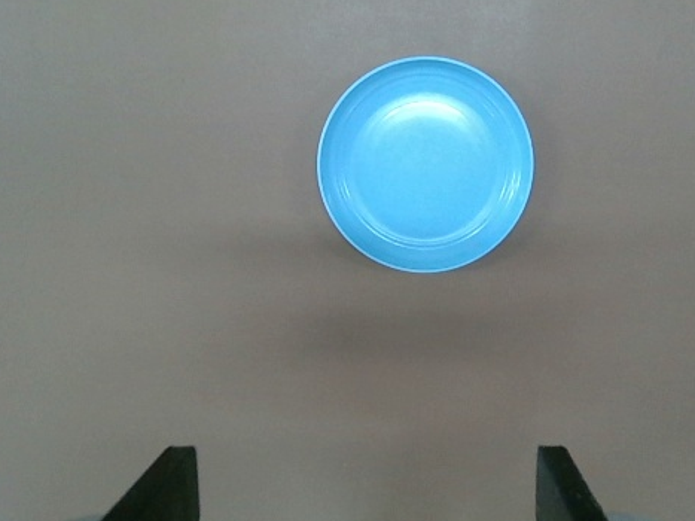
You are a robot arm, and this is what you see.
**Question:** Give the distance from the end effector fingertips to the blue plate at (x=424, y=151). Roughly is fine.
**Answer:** 40 cm.

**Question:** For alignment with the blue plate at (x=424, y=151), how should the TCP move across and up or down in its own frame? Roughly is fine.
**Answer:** Right by 3 cm; up by 11 cm.

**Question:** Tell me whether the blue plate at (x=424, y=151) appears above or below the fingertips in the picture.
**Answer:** Above.

